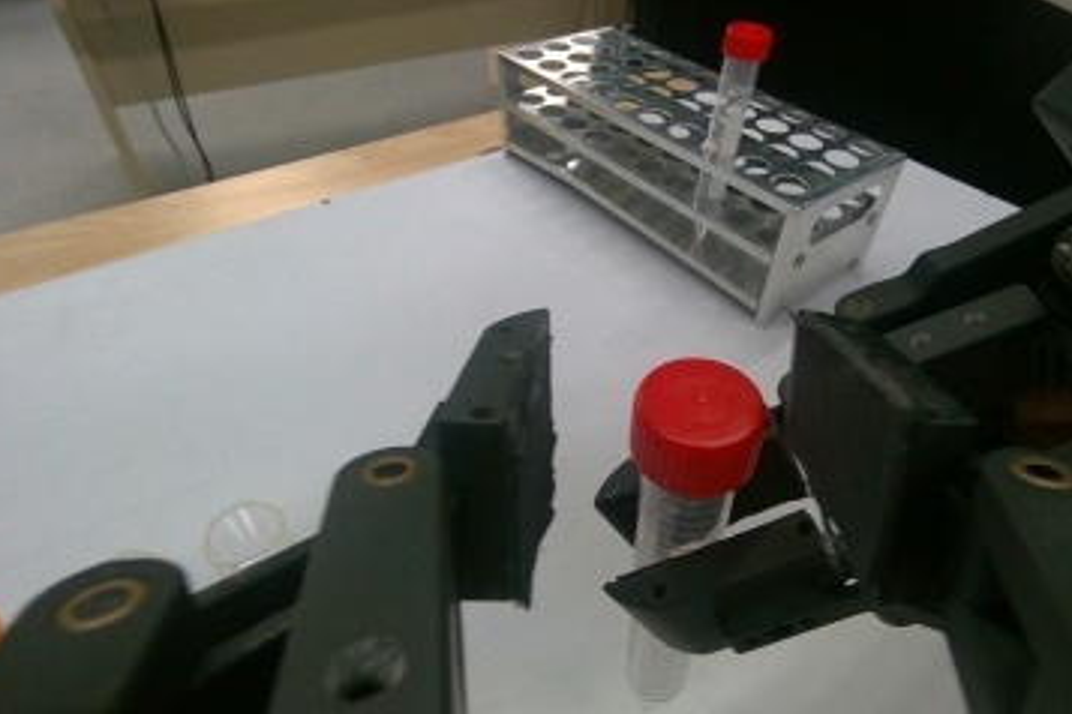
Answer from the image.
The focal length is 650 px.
Judging from the image, the metal test-tube rack seen at <608, 100> is about 25.5 centimeters long.
The real width of the red cap seen at <701, 418> is roughly 2.0 centimeters.
The 3D distance between the metal test-tube rack seen at <608, 100> and the red cap seen at <701, 418> comes to 32.5 centimeters.
